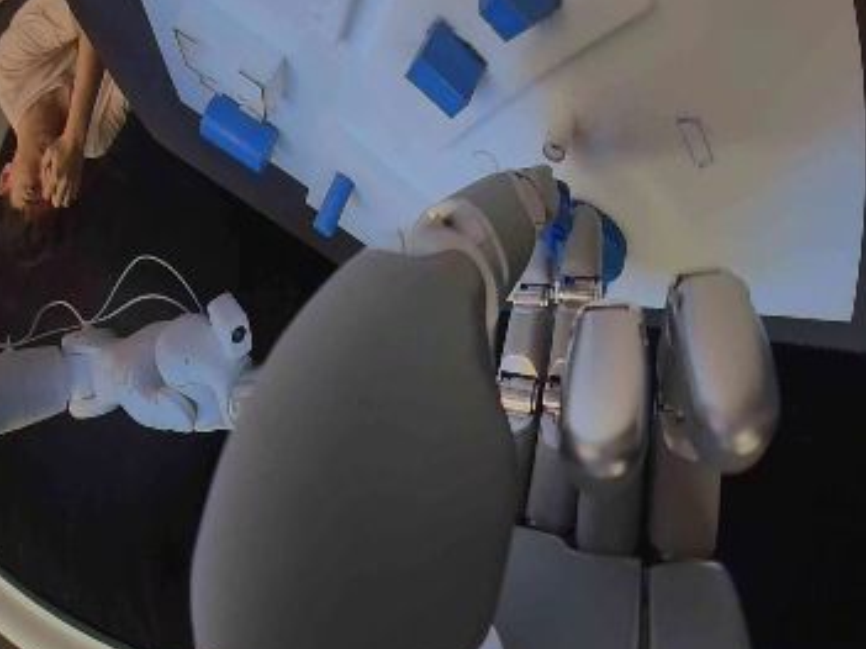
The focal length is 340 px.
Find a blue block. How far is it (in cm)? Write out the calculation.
Position in the image: (445, 67)
Edges: (423, 47), (472, 92)
Apparent size = sqrt((472 - 423)^2 + (92 - 47)^2) = 67 px
Actual size: about 2.0 cm
Depth = focal length * actual size / apparent size = 340 * 2.0 / 67 = 10.1 cm
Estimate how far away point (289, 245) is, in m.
0.68
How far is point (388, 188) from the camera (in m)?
0.22
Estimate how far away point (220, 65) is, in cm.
14.1
